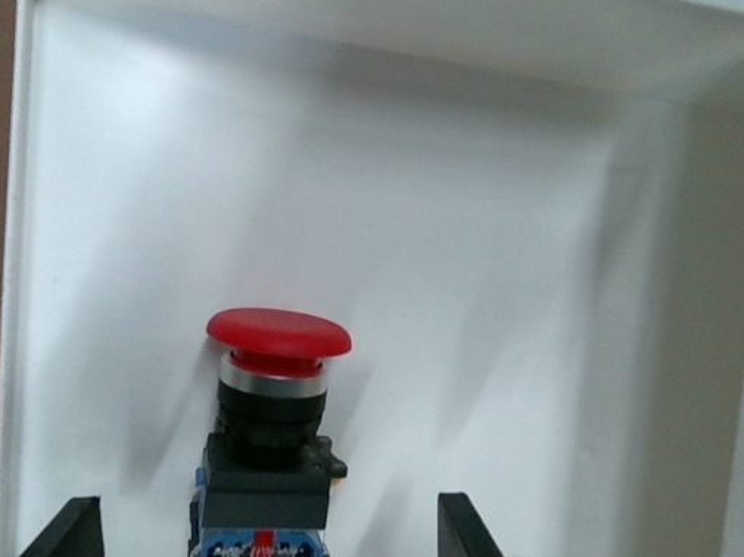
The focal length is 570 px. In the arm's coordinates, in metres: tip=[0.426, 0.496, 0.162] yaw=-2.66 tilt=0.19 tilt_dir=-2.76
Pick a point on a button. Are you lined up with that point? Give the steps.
Button: at (268, 457)
Spot straight below the gripper: (269, 504)
Gap right in the image ≈ 0.000 m
Gap up in the image ≈ 0.017 m
Image right, in the arm's axes = (cos(yaw), sin(yaw)) = (cos(-2.66), sin(-2.66)) = (-0.886, -0.463)
Image up, in the arm's axes = (-sin(yaw), cos(yaw)) = (0.463, -0.886)
Move = gap right * image right + gap up * image up = 0.000 * (-0.886, -0.463) + 0.017 * (0.463, -0.886) = (0.008, -0.015) m
Goal = tip + move = (0.426, 0.496) + (0.008, -0.015) = (0.434, 0.481) m
Length of the move = sqrt(0.008^2 + (-0.015)^2) = 0.017 m
Lined up (within 0.02 m)? 0.017 < 0.02, so yes
